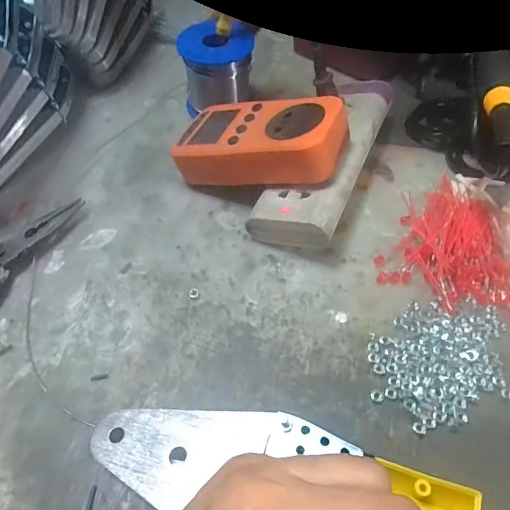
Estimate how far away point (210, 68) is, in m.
0.36
